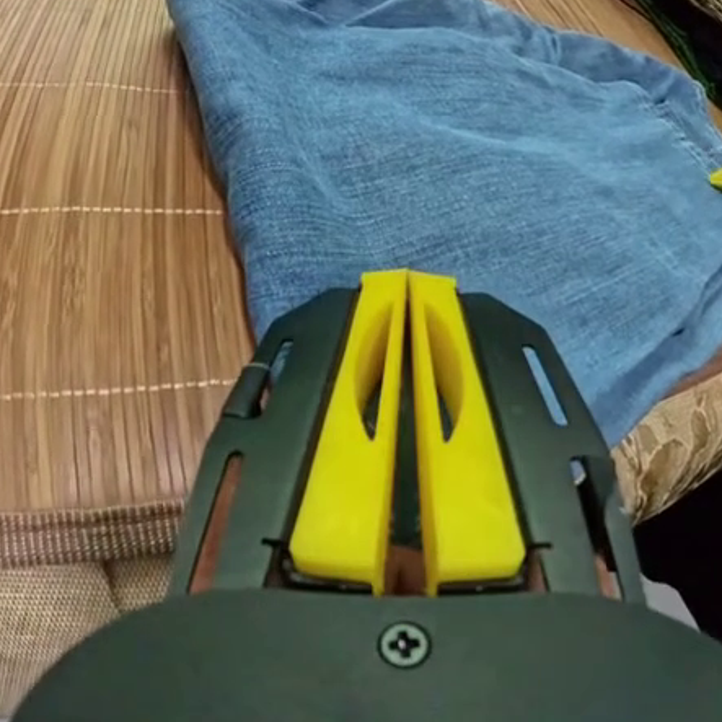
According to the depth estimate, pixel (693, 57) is 721 mm from the camera.
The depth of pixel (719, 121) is 665 mm.
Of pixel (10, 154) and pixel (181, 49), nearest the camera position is pixel (10, 154).
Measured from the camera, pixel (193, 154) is 201 mm away.
